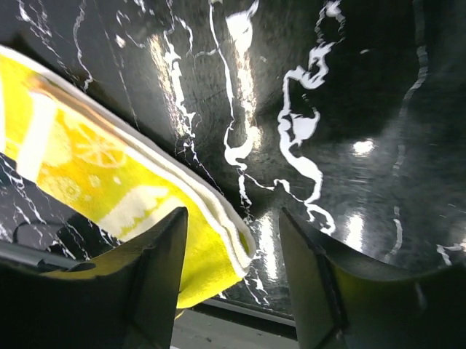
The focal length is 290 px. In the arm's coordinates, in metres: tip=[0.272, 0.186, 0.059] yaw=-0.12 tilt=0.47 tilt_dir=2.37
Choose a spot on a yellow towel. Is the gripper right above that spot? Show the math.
Yellow towel: pixel (67, 143)
Where the gripper would land: (262, 166)
Offset right in the image: about -0.158 m
Offset up in the image: about -0.004 m
Image right, in the arm's axes = (cos(yaw), sin(yaw)) = (cos(-0.12), sin(-0.12)) = (0.993, -0.120)
Image up, in the arm's axes = (-sin(yaw), cos(yaw)) = (0.120, 0.993)
Move = offset right * image right + offset up * image up = -0.158 * (0.993, -0.120) + (-0.004) * (0.120, 0.993) = (-0.157, 0.015) m
Goal = tip + move = (0.272, 0.186) + (-0.157, 0.015) = (0.115, 0.201) m
Length of the move = sqrt((-0.157)^2 + 0.015^2) = 0.158 m
Lined up (within 0.02 m)? 0.158 >= 0.02, so no
